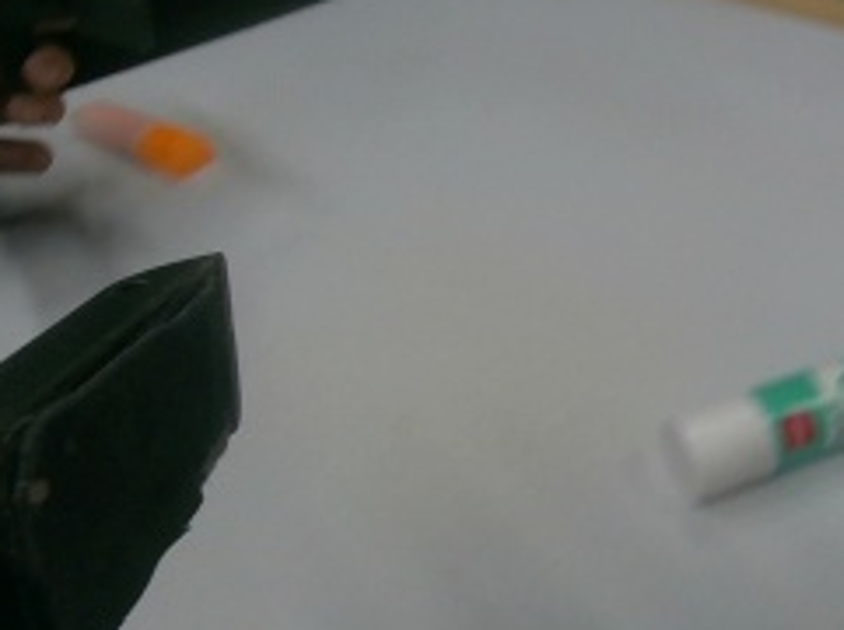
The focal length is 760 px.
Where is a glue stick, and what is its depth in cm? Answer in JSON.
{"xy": [821, 407], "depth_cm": 22.6}
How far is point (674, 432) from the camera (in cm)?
22.6
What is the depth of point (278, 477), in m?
0.26
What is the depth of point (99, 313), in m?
0.07
